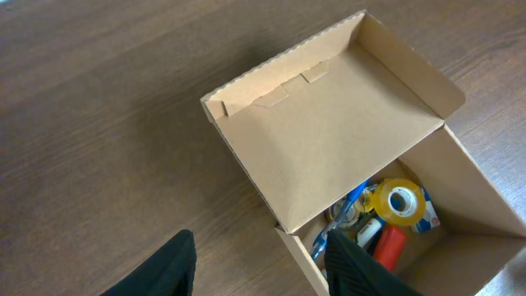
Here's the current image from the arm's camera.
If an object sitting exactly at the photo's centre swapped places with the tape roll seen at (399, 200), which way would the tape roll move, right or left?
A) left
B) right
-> A) left
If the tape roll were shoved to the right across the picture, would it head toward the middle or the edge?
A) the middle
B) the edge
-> B) the edge
